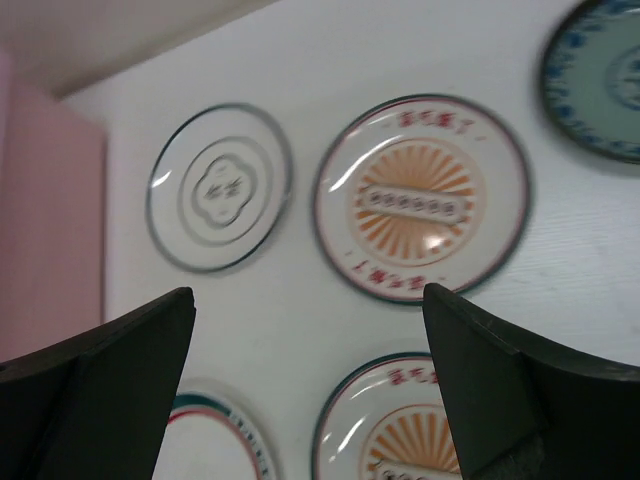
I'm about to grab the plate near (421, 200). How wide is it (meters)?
Approximately 0.175 meters
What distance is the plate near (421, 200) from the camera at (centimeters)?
Approximately 33.2 centimeters
